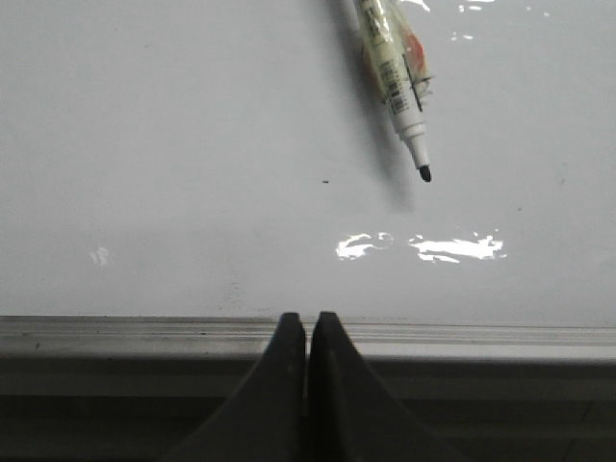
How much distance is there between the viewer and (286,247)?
234mm

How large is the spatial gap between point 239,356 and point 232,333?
1.1cm

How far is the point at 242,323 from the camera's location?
0.759 ft

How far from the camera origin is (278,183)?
0.774 ft

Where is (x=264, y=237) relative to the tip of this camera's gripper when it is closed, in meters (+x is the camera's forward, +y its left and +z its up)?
(0.117, 0.022, 0.020)

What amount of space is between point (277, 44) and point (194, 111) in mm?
54

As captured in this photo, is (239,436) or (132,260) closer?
(239,436)

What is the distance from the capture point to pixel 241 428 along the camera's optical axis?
6.8 cm

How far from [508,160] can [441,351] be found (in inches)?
3.95

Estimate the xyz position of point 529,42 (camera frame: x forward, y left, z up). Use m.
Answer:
(0.242, -0.112, 0.086)

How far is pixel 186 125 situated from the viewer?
0.236 meters

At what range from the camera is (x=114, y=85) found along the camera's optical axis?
23.7cm

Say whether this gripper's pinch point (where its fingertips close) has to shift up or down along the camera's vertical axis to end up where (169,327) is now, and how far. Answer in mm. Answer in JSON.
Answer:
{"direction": "down", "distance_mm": 23}

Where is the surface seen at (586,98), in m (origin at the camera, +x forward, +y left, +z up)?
(0.242, -0.140, 0.057)

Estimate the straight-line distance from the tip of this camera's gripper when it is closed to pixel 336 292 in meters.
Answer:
0.118

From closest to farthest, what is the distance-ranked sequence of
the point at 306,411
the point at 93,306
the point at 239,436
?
1. the point at 239,436
2. the point at 306,411
3. the point at 93,306

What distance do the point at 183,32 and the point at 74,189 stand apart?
9.4cm

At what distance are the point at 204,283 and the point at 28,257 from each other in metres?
0.085

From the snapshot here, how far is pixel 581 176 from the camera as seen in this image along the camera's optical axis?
239 millimetres

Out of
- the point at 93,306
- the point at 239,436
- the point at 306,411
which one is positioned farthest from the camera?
the point at 93,306

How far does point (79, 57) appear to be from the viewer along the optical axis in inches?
9.34

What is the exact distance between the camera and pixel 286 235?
0.768 ft

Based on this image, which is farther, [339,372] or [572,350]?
[572,350]

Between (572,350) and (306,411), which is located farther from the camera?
(572,350)

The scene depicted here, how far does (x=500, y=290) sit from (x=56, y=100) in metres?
0.237

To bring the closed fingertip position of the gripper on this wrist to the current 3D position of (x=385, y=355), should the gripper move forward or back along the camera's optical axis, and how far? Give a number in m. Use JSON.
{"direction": "forward", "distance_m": 0.112}

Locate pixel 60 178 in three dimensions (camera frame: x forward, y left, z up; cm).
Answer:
(23.3, 12.1, 1.6)
